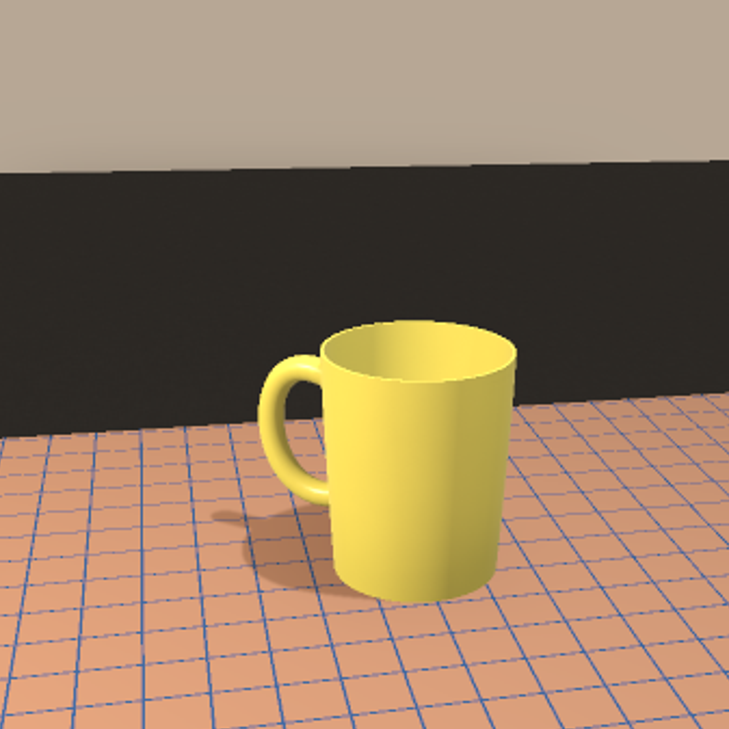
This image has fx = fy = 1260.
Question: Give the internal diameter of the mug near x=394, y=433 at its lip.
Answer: 0.069 metres

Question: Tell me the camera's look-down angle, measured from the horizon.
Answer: 19 degrees

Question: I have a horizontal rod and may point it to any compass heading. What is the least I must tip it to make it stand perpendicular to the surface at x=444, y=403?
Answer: 2 degrees

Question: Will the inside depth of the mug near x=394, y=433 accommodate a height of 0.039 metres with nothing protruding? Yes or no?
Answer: Yes

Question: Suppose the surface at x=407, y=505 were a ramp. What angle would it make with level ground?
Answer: 87 degrees

